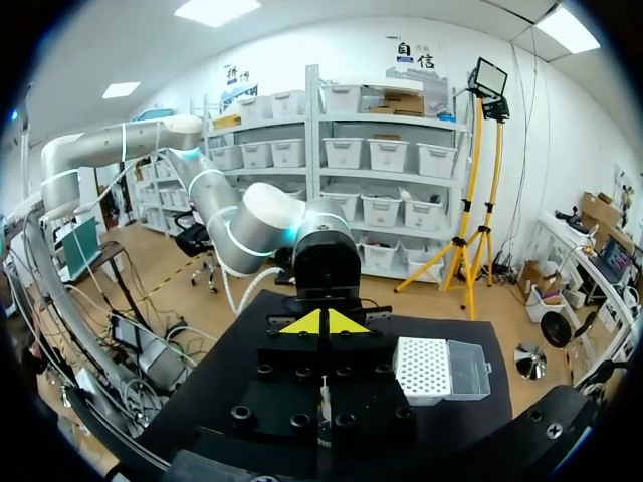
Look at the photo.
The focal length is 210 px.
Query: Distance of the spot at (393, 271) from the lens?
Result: about 175 cm
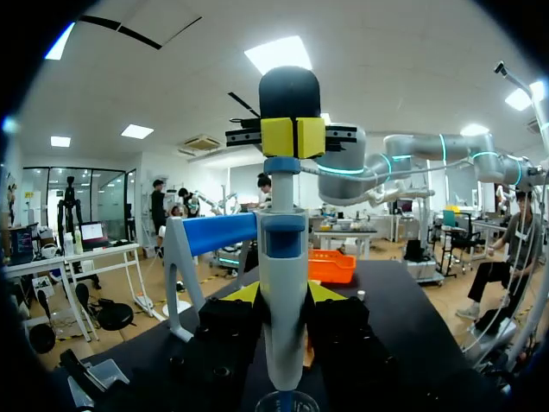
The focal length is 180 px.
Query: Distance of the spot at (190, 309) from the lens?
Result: about 42 cm
